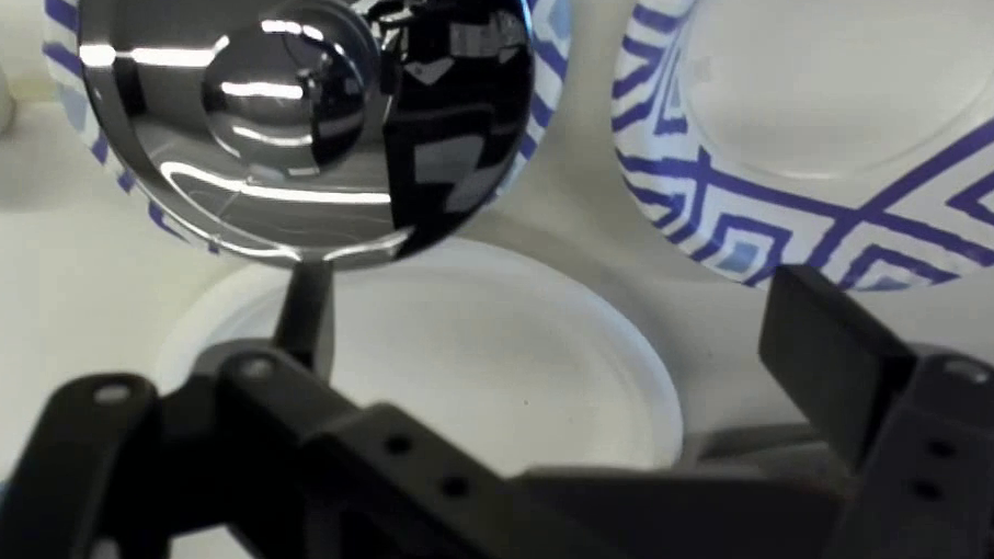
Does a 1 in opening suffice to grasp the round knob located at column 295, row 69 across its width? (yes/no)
No.
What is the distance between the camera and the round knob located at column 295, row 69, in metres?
Approximately 0.223 m.
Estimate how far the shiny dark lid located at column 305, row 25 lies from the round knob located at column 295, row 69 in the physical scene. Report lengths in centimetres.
About 1.3 cm, straight-line.
